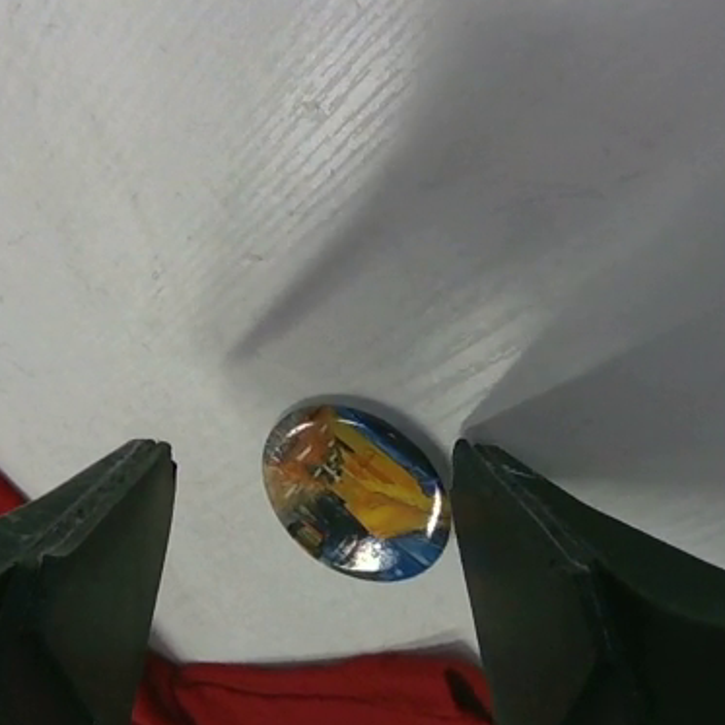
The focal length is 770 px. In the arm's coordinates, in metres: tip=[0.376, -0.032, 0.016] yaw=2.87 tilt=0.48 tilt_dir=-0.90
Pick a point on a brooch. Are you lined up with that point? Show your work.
Brooch: at (356, 488)
Spot straight below the gripper: (319, 384)
Gap right in the image ≈ 0.011 m
Gap up in the image ≈ -0.020 m
Image right, in the arm's axes = (cos(yaw), sin(yaw)) = (cos(2.87), sin(2.87)) = (-0.963, 0.268)
Image up, in the arm's axes = (-sin(yaw), cos(yaw)) = (-0.268, -0.963)
Move = gap right × image right + gap up × image up = 0.011 × (-0.963, 0.268) + (-0.020) × (-0.268, -0.963) = (-0.005, 0.022) m
New position = tip + move = (0.376, -0.032) + (-0.005, 0.022) = (0.371, -0.010) m
Distance to move = √((-0.005)² + 0.022²) = 0.023 m
Lined up (within 0.02 m)? 0.023 ≥ 0.02, so no
